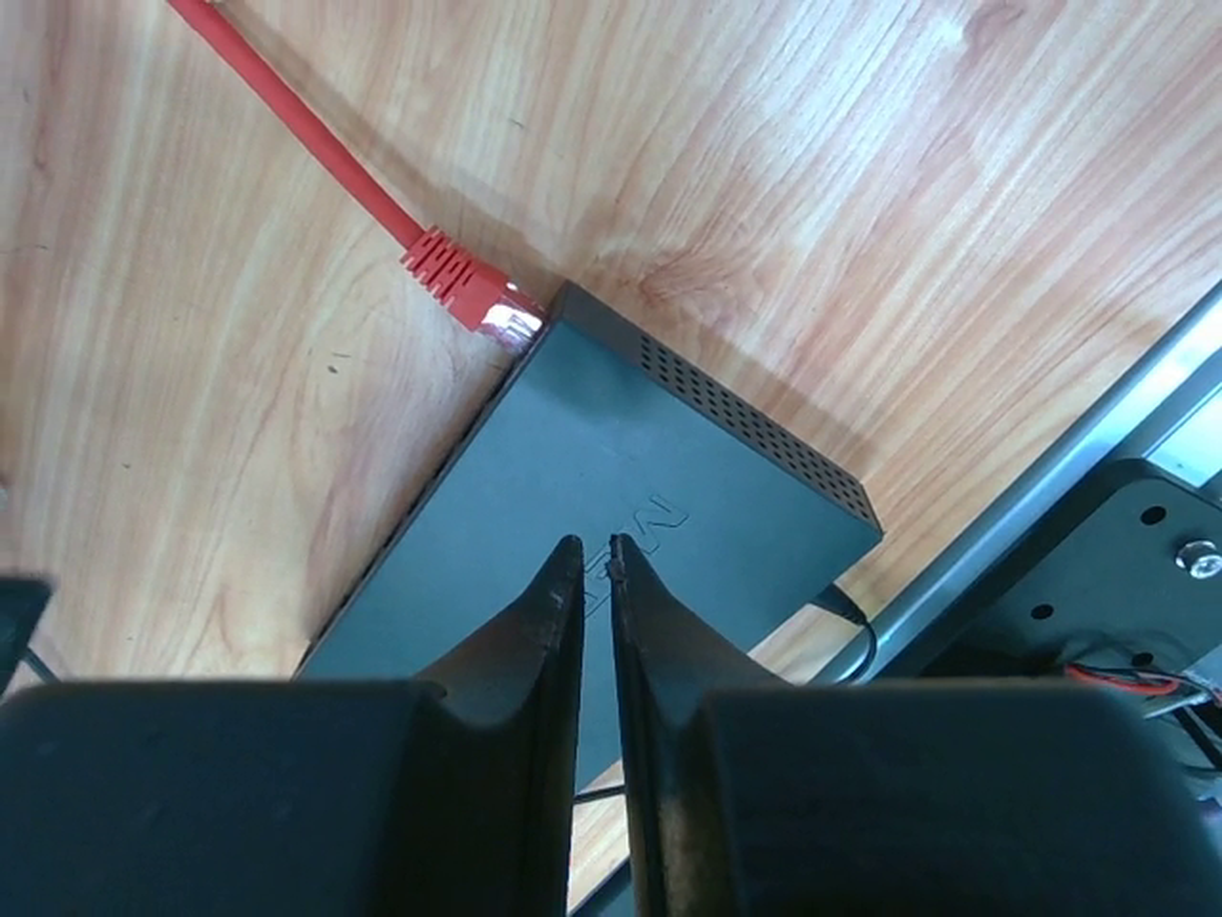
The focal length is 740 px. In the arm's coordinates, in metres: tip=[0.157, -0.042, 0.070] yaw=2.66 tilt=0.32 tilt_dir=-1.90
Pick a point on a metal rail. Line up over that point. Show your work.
Metal rail: pixel (1047, 486)
Going straight down, the gripper lands at: (605, 466)
Error right in the image ≈ 0.121 m
Error up in the image ≈ -0.018 m
Image right, in the arm's axes = (cos(yaw), sin(yaw)) = (cos(2.66), sin(2.66)) = (-0.886, 0.463)
Image up, in the arm's axes = (-sin(yaw), cos(yaw)) = (-0.463, -0.886)
Move = error right × image right + error up × image up = 0.121 × (-0.886, 0.463) + (-0.018) × (-0.463, -0.886) = (-0.099, 0.072) m
New position = tip + move = (0.157, -0.042) + (-0.099, 0.072) = (0.058, 0.030) m
Length of the move = √((-0.099)² + 0.072²) = 0.122 m
Lined up to begin with (within 0.02 m)? 0.122 ≥ 0.02, so no
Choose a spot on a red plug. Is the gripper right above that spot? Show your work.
Red plug: pixel (459, 277)
Going straight down, the gripper lands at: (605, 466)
Error right in the image ≈ -0.033 m
Error up in the image ≈ 0.043 m
Image right, in the arm's axes = (cos(yaw), sin(yaw)) = (cos(2.66), sin(2.66)) = (-0.886, 0.463)
Image up, in the arm's axes = (-sin(yaw), cos(yaw)) = (-0.463, -0.886)
Move = error right × image right + error up × image up = -0.033 × (-0.886, 0.463) + 0.043 × (-0.463, -0.886) = (0.009, -0.053) m
New position = tip + move = (0.157, -0.042) + (0.009, -0.053) = (0.166, -0.095) m
Length of the move = √(0.009² + (-0.053)²) = 0.054 m
Lined up (within 0.02 m)? 0.054 ≥ 0.02, so no
